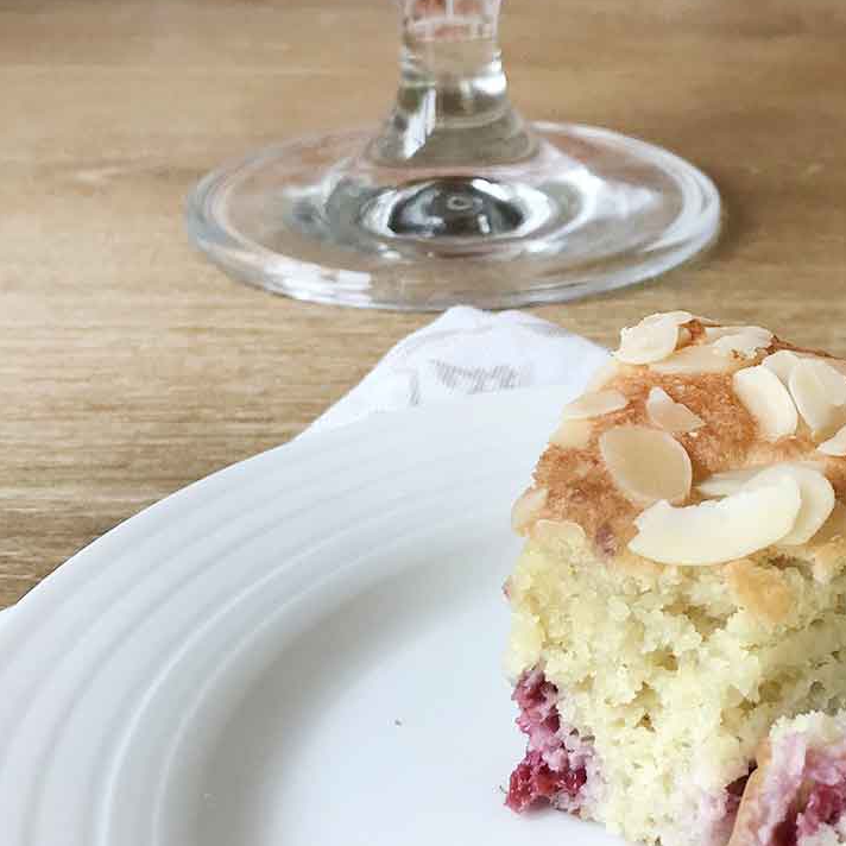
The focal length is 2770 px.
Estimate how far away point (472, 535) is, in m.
0.400
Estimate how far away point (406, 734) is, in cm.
36.4
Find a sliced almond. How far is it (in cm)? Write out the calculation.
Position in the image: (718, 526)
Edge pixels: (631, 548), (799, 505)
Apparent span = sqrt((799 - 631)^2 + (548 - 505)^2) = 173 px
True span ≈ 2.2 cm
Depth = focal length * true span / apparent span = 2770 * 2.2 / 173 = 35.2 cm
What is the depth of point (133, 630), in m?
0.363
